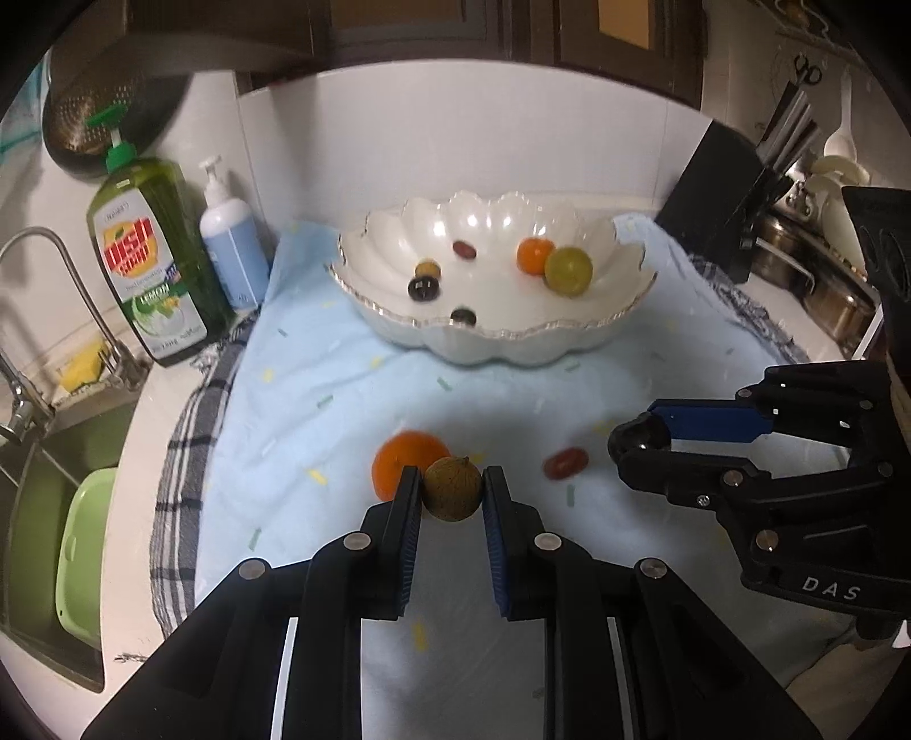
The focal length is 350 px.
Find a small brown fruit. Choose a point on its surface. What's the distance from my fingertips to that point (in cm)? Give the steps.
Where the fingertips would meet: pixel (450, 477), depth: about 13.1 cm
Small brown fruit: pixel (450, 481), depth: about 11.0 cm
Ahead = object depth - fingertip depth = 11.0 - 13.1 = -2.1 cm
Right of the fingertips: about 0.0 cm
Down from the fingertips: about -0.4 cm
Total distance = sqrt(ahead^2 + right^2 + down^2) = sqrt((-2.1)^2 + 0.0^2 + (-0.4)^2) = 2.1 cm
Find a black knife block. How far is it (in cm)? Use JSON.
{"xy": [719, 196], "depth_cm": 31.3}
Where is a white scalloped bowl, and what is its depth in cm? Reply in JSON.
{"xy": [377, 260], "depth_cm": 33.0}
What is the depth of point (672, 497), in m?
0.100
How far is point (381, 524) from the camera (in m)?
0.089
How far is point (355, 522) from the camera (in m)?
0.185
